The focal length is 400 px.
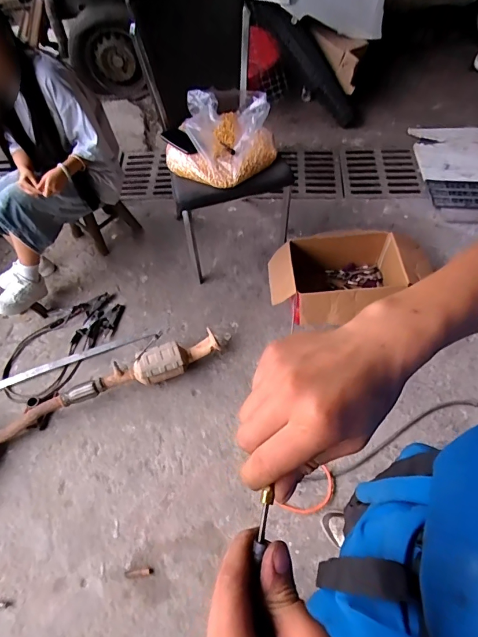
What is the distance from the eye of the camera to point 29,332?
1.75 metres

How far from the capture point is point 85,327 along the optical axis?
1712mm

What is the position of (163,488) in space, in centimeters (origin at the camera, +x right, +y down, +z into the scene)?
(-26.0, 58.6, 139.3)

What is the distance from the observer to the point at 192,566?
125.8 cm

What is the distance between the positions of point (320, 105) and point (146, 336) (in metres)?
1.80

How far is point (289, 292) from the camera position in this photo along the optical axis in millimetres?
1574

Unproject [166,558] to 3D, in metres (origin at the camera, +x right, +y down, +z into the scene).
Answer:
(-0.229, 0.757, 1.272)

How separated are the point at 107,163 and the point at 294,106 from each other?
4.401ft

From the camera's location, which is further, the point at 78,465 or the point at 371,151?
the point at 371,151

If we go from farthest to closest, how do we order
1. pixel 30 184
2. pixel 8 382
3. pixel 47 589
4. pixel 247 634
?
pixel 8 382
pixel 30 184
pixel 47 589
pixel 247 634

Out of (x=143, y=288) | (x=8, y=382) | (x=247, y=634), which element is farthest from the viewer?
(x=143, y=288)

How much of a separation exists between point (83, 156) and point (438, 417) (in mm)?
1612

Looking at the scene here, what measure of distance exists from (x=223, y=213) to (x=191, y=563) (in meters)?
1.57

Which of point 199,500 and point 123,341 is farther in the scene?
point 123,341

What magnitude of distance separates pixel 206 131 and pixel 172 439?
1107 mm

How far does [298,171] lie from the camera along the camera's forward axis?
2245mm

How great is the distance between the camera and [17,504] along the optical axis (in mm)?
1393

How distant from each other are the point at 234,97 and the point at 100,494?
1.56m

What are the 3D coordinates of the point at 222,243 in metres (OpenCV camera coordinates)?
(-0.080, -0.364, 1.959)

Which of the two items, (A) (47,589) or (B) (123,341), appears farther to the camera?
(B) (123,341)

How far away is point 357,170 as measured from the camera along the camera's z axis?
2.25m

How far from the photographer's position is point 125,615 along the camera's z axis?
1205 mm

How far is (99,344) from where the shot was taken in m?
1.71
